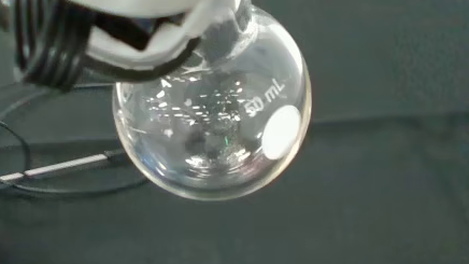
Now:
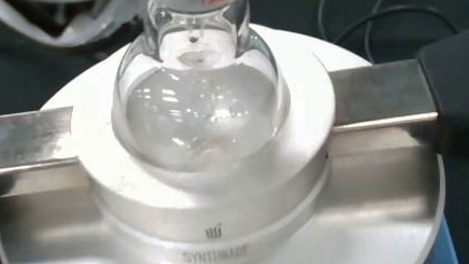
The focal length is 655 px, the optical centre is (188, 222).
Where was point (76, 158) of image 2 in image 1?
out of view
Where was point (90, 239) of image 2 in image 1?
out of view
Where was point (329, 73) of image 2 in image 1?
out of view
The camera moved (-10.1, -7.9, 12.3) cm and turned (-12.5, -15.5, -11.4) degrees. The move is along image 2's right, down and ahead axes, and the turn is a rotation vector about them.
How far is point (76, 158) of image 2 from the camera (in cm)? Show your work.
Same point in image 1: out of view, so can't triangulate
Estimated depth ≈ 20.0 cm
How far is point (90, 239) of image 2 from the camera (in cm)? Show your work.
Same point in image 1: out of view, so can't triangulate
Estimated depth ≈ 21.1 cm
